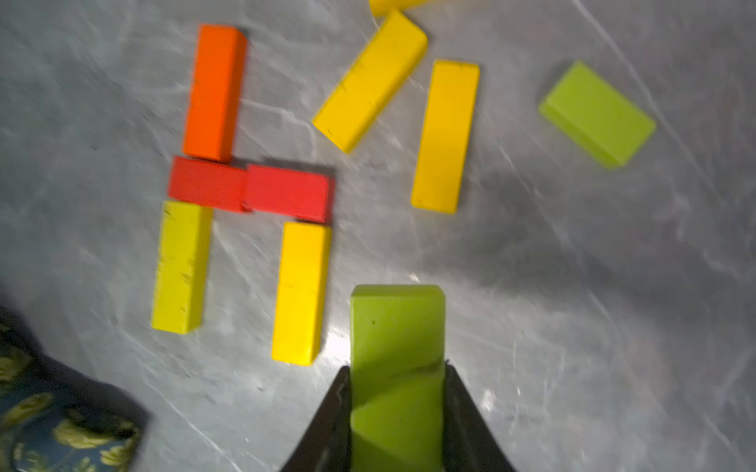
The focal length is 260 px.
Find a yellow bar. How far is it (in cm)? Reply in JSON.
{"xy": [442, 154], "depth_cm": 17.2}
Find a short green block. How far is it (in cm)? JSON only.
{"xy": [589, 110], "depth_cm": 16.4}
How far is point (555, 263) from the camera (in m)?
0.178
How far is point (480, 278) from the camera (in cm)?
18.3
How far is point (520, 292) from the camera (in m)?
0.180
